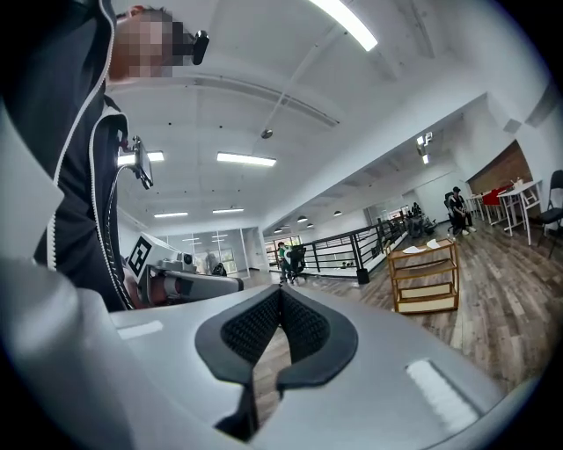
The spot at pixel 310,159 sits 3.48 metres from the camera.
In the depth comparison of the spot at pixel 190,146 and the spot at pixel 254,211, the closer one is the spot at pixel 190,146.
From the lens, the spot at pixel 181,183 is about 3.71 metres away.
